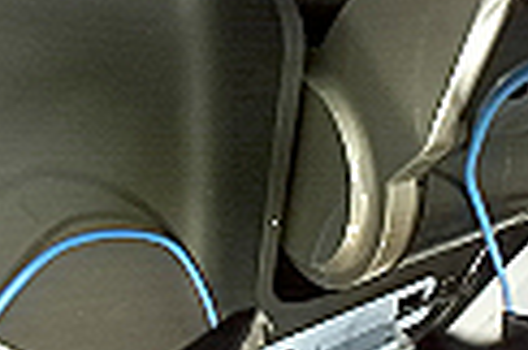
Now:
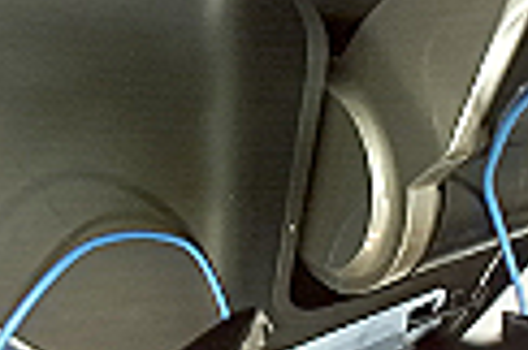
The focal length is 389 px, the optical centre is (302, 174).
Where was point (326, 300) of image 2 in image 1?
[311, 294]
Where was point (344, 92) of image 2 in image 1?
[322, 85]
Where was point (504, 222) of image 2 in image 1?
[487, 215]
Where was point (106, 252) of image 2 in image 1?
[81, 252]
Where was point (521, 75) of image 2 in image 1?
[500, 67]
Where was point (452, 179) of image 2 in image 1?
[434, 172]
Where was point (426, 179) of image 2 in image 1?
[404, 175]
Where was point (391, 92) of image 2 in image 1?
[370, 86]
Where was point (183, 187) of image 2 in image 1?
[162, 184]
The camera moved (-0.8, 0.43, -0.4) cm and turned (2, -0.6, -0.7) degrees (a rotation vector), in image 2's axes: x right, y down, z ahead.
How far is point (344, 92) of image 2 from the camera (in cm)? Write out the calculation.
Same point in image 1: (322, 85)
Lens distortion: small
Without the rotation = (322, 85) rotated by (-2, 0.6, 0.7) degrees = (327, 99)
Disparity in x = 327 - 344 = -17 px
Pixels from centre = 327 - 302 = 25 px
Depth = (focal length * move right - pixels from centre * move ahead) / disparity = (389 * (-0.8) - 25 * (-0.4)) / (-17) = (-311.2 - (-10)) / (-17) = -301.2 / (-17) = 17.7 cm
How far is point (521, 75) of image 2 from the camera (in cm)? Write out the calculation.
Same point in image 1: (500, 67)
Lens distortion: small
Without the rotation = (500, 67) rotated by (-2, 0.6, 0.7) degrees = (505, 83)
Disparity in x = 505 - 521 = -16 px
Pixels from centre = 505 - 302 = 203 px
Depth = (focal length * move right - pixels from centre * move ahead) / disparity = (389 * (-0.8) - 203 * (-0.4)) / (-16) = (-311.2 - (-81.2)) / (-16) = -230 / (-16) = 14.4 cm
